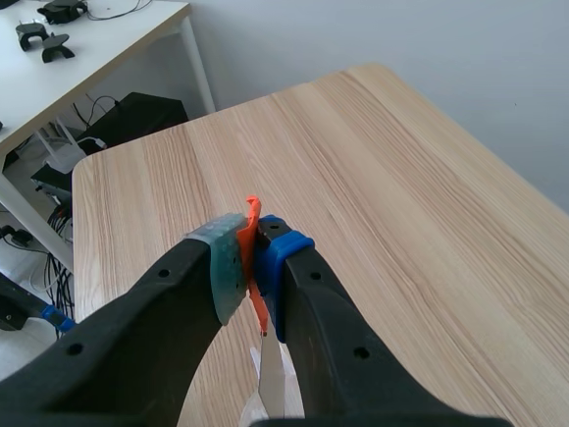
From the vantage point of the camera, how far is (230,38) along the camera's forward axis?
43.52 inches

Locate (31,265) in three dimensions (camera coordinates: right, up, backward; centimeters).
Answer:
(-97.1, -20.0, -146.2)

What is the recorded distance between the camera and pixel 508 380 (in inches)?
14.11

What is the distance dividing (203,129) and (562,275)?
564 millimetres

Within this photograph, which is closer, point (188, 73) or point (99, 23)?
point (99, 23)

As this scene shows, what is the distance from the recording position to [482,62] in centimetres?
81.1

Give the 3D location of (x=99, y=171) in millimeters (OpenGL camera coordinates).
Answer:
(-308, 70, -640)

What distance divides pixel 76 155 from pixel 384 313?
3.302ft

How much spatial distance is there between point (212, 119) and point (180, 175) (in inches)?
5.58

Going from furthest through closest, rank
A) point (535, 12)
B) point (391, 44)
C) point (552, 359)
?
1. point (391, 44)
2. point (535, 12)
3. point (552, 359)

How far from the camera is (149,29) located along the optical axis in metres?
0.983

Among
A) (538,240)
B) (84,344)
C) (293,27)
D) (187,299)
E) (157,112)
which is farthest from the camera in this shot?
(157,112)

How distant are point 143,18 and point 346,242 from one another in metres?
0.913

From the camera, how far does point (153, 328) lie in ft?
0.250

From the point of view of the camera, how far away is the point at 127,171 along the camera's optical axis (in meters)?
0.631

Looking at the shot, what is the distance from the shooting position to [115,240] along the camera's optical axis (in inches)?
21.12

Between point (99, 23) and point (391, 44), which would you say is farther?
point (99, 23)

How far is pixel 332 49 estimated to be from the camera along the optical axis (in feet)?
3.184

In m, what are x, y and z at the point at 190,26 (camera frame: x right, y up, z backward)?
(-0.269, 0.537, -1.103)

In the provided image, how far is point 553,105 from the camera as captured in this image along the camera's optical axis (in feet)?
2.610

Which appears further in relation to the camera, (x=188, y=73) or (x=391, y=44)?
(x=188, y=73)

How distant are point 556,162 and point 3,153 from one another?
119.2 cm

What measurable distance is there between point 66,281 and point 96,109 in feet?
1.936
